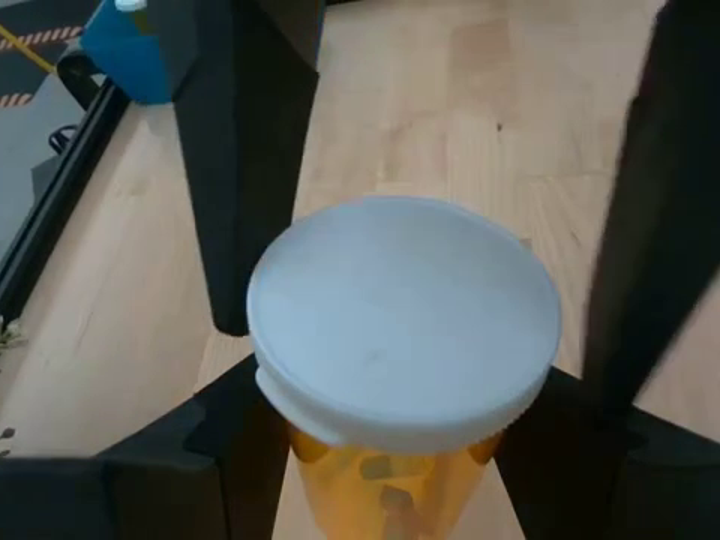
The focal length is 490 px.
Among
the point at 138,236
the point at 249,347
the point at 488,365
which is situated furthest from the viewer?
the point at 138,236

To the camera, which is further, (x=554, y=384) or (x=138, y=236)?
(x=138, y=236)

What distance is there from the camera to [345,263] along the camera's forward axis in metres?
0.074

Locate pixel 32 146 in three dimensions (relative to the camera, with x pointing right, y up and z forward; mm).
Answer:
(-1412, 533, 2026)

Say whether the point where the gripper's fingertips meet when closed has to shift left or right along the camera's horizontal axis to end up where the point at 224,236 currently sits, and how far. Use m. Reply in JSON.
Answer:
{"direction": "left", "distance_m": 0.027}

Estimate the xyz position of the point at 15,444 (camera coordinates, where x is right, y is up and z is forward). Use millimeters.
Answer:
(-207, -105, 281)

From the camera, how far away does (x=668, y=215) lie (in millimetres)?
58

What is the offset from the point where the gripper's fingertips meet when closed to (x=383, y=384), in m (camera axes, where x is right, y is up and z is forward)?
(-0.003, 0.006, -0.050)

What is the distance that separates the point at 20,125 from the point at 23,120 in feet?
0.102

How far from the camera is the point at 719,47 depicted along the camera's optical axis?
54 millimetres

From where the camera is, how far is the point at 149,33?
44.3 cm

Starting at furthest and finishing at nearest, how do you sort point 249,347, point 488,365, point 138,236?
point 138,236, point 249,347, point 488,365

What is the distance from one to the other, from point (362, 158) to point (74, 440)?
0.254 metres

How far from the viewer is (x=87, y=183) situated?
1.315ft

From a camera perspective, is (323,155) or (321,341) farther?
(323,155)

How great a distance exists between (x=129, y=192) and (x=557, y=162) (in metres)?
0.316

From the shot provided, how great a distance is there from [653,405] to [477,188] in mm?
153

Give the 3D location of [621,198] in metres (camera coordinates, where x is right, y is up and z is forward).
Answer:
(0.038, 0.010, 0.072)

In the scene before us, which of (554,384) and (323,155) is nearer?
(554,384)

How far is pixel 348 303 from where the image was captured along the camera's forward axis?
0.226ft

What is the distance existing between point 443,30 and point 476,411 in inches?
16.03

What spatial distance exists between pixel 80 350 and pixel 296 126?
0.950 ft

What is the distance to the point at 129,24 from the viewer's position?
0.425 meters

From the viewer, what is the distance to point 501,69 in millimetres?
361

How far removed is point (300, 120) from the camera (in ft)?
0.296

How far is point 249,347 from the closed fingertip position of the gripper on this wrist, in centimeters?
18.8

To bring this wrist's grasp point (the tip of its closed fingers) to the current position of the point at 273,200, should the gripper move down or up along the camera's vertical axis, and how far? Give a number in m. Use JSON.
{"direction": "up", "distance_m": 0.032}
